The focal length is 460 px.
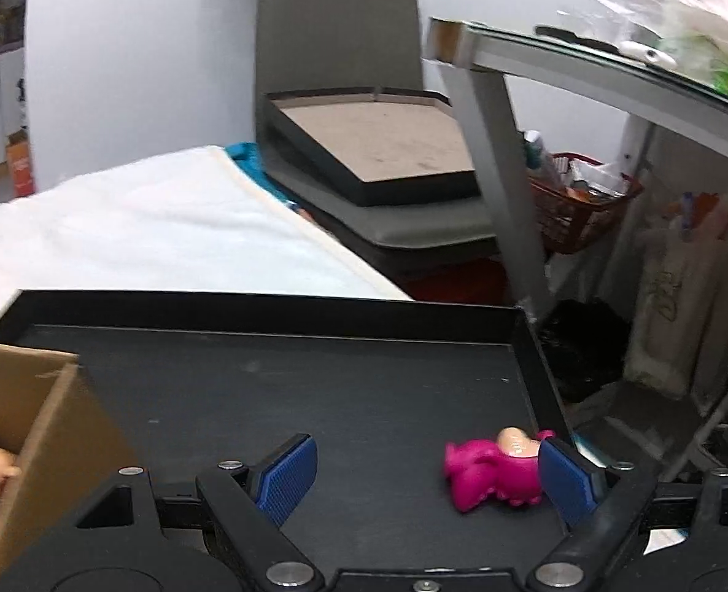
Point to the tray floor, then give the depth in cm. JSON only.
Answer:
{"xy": [321, 394], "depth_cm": 27.7}

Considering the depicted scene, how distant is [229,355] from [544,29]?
311 mm

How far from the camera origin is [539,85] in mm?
715

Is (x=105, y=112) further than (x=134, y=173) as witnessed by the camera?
Yes

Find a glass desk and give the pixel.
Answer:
[690, 87]

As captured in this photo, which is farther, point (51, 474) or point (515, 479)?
point (515, 479)

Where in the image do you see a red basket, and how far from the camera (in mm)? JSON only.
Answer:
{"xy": [585, 209], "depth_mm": 460}

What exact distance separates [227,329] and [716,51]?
0.412 metres

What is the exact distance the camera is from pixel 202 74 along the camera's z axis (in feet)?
4.547

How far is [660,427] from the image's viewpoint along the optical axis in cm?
67.2

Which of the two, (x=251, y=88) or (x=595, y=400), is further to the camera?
(x=251, y=88)

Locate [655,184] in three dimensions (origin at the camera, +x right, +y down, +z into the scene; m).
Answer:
(0.438, -0.182, 0.587)

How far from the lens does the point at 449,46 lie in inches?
12.20

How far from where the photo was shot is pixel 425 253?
0.529m

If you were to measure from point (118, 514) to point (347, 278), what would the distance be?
316 millimetres

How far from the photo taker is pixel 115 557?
0.177ft

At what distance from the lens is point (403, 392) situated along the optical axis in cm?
28.2

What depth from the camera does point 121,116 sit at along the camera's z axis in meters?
1.293

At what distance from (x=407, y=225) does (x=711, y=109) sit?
1.262 feet

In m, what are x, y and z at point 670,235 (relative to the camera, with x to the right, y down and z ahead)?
(0.369, -0.082, 0.466)
